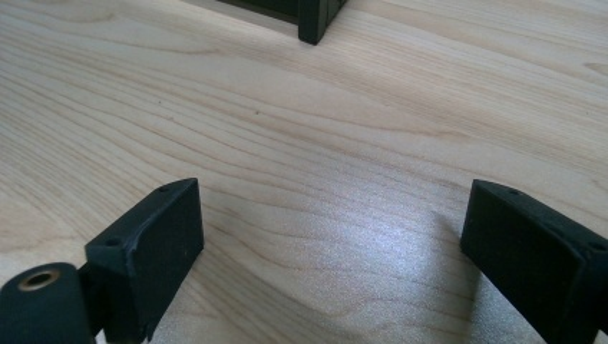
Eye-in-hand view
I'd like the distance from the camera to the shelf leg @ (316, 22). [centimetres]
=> Roughly 9.1 centimetres.
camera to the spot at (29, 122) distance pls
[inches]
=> 3.3 inches from the camera.
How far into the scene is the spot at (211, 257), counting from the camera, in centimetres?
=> Roughly 6.6 centimetres.
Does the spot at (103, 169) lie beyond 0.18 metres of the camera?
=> no
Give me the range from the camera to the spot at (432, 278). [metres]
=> That's 0.064 metres.
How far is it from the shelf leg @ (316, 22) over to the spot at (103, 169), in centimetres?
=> About 7.0 centimetres apart.
